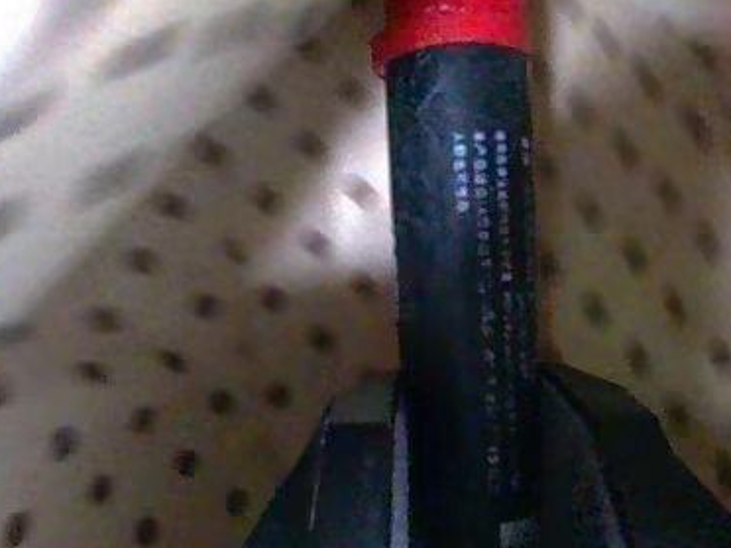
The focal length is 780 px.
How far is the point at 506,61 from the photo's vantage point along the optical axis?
0.292 ft

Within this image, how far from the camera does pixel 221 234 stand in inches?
4.34

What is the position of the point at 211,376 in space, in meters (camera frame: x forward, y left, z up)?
(0.110, 0.021, -0.014)

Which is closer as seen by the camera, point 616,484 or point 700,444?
point 616,484

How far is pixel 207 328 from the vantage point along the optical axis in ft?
0.362

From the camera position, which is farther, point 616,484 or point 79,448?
point 79,448

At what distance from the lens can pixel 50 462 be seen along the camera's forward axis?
0.322 ft

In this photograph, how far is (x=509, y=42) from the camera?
0.089 metres

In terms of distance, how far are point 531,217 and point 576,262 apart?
1.8cm

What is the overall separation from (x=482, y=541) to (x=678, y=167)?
57 mm

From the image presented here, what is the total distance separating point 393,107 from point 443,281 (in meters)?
0.022

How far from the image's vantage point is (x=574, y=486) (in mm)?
79

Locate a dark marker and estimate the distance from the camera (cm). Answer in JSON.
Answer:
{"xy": [458, 230], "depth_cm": 9.0}

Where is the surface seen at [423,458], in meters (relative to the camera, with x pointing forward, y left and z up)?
(0.092, -0.007, -0.022)

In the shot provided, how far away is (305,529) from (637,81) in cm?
7.3

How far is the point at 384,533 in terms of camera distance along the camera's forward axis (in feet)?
0.214

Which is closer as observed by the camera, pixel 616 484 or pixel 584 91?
pixel 616 484

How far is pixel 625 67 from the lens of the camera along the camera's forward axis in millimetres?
103
